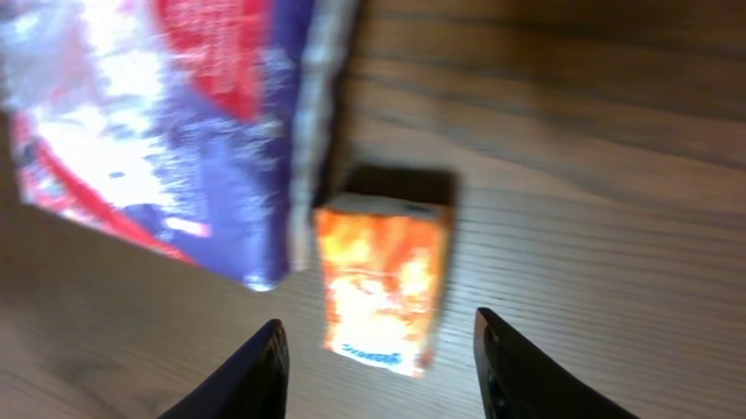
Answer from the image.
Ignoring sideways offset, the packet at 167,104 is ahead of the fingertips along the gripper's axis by 4 cm.
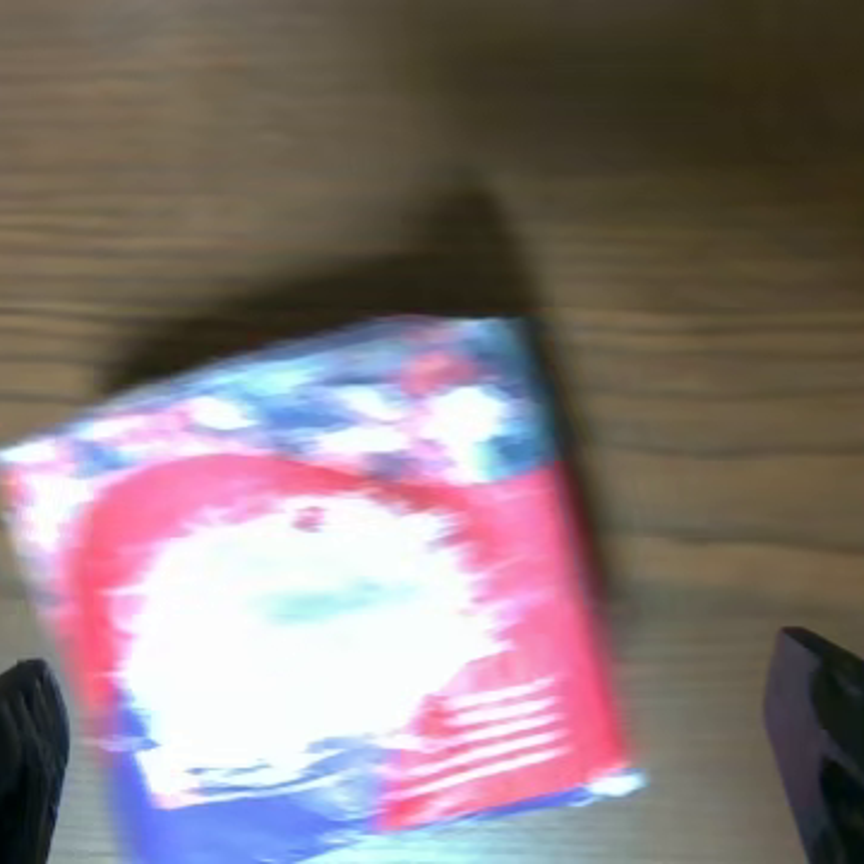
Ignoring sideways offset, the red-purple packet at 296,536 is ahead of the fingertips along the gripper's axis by 8 cm.
